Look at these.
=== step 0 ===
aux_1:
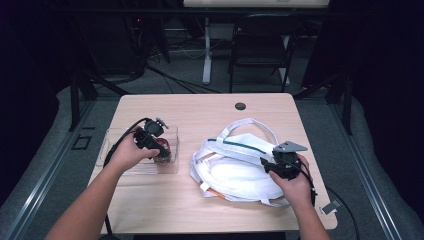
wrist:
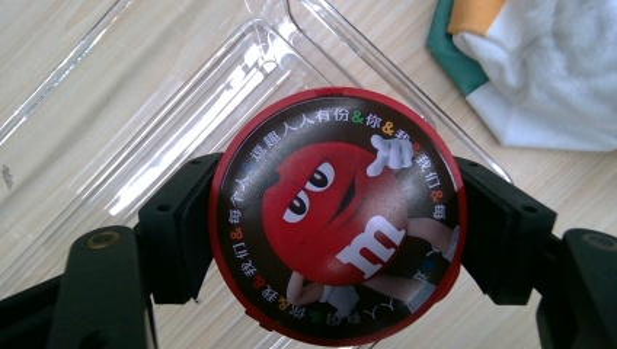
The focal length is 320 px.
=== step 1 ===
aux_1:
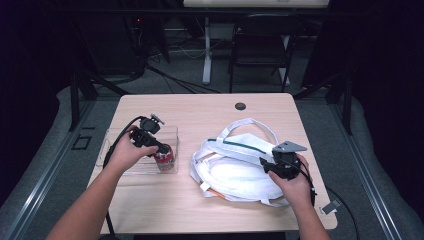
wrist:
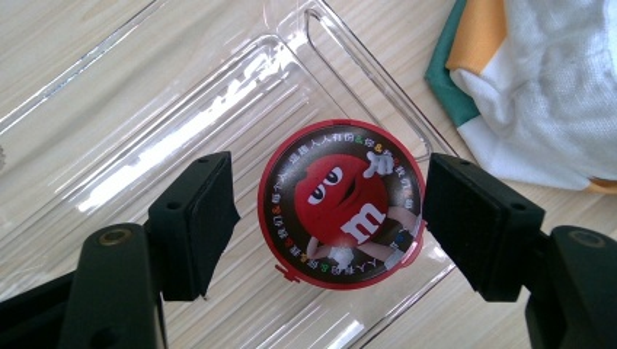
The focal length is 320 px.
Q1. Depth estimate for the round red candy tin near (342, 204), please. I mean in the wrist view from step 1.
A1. roughly 11.7 cm

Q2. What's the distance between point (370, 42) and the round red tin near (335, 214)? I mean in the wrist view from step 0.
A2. roughly 14.5 cm

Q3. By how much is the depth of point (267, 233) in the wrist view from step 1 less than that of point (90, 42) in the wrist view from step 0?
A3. 8.0 cm

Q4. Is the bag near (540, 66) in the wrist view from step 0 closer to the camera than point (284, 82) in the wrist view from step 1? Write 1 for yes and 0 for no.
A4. 1

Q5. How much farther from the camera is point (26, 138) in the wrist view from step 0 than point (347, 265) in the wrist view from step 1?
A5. 8.3 cm

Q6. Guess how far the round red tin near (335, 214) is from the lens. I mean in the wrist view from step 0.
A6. roughly 8.0 cm

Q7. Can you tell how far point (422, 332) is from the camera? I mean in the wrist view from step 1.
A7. roughly 19.4 cm

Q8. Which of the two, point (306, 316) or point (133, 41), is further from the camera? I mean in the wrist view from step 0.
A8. point (133, 41)

